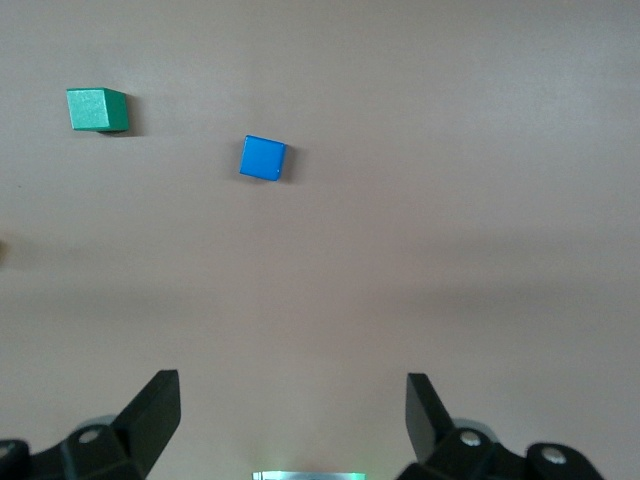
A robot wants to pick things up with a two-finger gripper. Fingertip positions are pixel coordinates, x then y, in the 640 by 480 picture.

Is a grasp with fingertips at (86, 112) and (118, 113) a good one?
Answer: No

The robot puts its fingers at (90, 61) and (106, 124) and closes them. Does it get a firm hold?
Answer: No

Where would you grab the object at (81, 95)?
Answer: [[98, 86], [106, 137]]

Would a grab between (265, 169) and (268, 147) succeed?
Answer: No

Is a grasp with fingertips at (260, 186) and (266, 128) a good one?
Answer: Yes

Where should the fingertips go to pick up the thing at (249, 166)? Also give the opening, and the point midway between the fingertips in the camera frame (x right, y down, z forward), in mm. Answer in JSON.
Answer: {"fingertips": [[239, 152], [292, 164]], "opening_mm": 71, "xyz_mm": [-73, -107, 500]}

